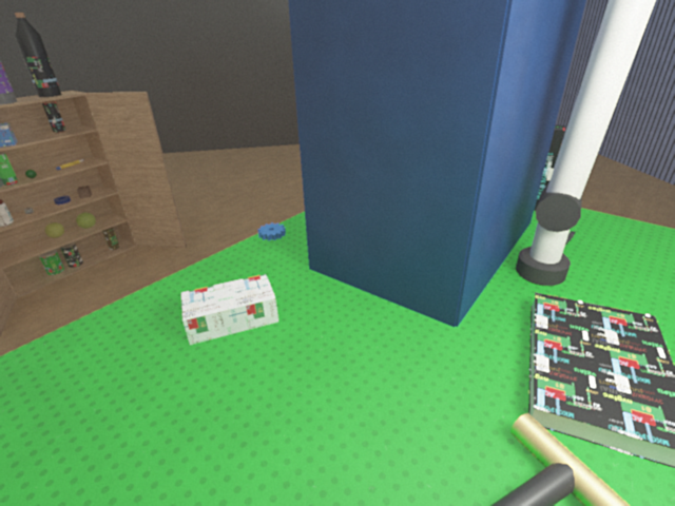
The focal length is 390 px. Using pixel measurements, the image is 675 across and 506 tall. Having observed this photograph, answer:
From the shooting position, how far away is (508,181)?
0.535 metres

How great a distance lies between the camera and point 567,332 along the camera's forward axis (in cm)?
48.7

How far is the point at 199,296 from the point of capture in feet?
1.780

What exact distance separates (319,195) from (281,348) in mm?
226

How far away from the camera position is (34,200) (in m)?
1.857

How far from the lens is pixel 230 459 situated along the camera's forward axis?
386 mm

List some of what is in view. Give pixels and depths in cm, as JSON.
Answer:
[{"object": "box", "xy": [228, 308], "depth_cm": 51.9}, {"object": "gear", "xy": [271, 232], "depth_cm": 76.8}]

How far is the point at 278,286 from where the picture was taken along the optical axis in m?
0.634

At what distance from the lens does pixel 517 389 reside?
44.7cm

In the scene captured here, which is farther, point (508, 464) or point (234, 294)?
point (234, 294)

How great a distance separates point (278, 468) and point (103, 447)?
0.600 ft

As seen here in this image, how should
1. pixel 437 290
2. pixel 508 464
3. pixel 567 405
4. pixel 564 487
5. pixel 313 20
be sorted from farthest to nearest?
pixel 437 290 > pixel 313 20 > pixel 567 405 > pixel 508 464 > pixel 564 487

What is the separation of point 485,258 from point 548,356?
0.155m

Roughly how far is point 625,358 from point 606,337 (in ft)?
0.113

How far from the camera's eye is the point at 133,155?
189.4 cm

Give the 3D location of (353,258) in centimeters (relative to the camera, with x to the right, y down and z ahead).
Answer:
(2.5, 0.9, 59.8)

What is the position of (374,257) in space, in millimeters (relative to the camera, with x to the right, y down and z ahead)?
(54, 7, 571)

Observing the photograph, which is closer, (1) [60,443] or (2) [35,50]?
(1) [60,443]
